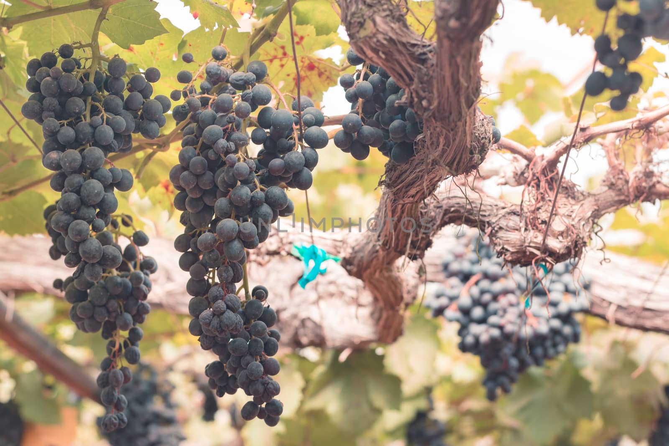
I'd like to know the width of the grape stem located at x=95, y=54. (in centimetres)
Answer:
0.4 cm
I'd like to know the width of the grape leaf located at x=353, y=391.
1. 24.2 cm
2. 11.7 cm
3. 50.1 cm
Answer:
2
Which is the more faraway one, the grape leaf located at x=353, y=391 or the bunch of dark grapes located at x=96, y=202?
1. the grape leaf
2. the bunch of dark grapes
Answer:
1
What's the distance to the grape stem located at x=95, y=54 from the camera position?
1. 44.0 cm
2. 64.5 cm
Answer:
2
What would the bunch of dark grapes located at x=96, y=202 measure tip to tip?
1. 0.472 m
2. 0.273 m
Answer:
2
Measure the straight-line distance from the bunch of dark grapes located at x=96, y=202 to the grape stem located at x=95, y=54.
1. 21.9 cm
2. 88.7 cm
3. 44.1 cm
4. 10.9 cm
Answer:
4
